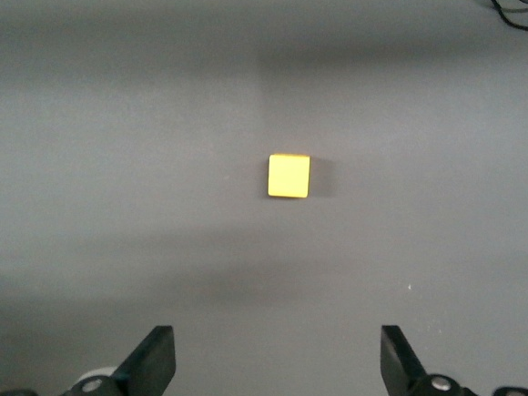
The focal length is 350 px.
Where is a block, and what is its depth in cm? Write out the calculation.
Position in the image: (288, 168)
Edges: (287, 197), (289, 154)
Size in the image = sqrt((289 - 287)^2 + (197 - 154)^2) = 43 px
Physical size ≈ 5.3 cm
Depth = focal length * physical size / size in the image = 350 * 5.3 / 43 = 43.1 cm
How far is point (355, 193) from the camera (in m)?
0.490
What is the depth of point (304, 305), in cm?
52.8
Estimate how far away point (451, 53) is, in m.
0.447
